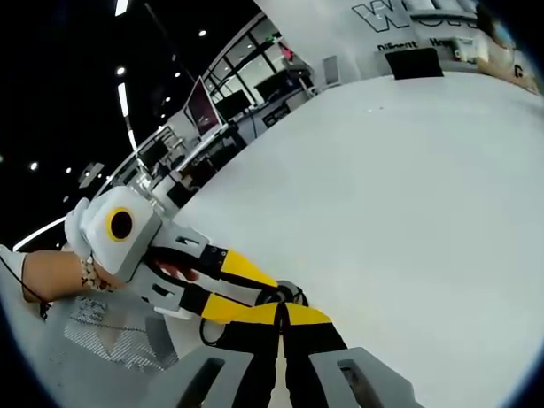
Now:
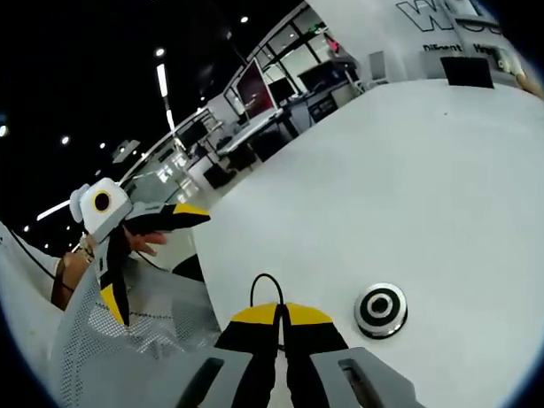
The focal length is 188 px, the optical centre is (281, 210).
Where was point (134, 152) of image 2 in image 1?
[99, 176]
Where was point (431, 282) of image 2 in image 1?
[343, 275]
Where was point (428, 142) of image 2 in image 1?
[359, 137]
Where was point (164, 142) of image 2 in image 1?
[127, 163]
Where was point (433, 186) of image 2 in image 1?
[356, 179]
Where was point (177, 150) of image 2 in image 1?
[141, 170]
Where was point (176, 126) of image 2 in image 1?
[138, 146]
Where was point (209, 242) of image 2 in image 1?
hidden
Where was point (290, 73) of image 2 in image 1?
[247, 84]
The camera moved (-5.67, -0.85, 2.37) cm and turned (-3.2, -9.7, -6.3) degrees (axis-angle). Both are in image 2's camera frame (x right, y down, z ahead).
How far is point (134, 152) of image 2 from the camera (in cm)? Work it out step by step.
In image 1: (99, 176)
Lens distortion: too large to triangulate
Depth ≈ 367.8 cm
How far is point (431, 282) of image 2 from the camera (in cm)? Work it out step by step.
In image 1: (343, 275)
Lens distortion: too large to triangulate
Depth ≈ 11.3 cm
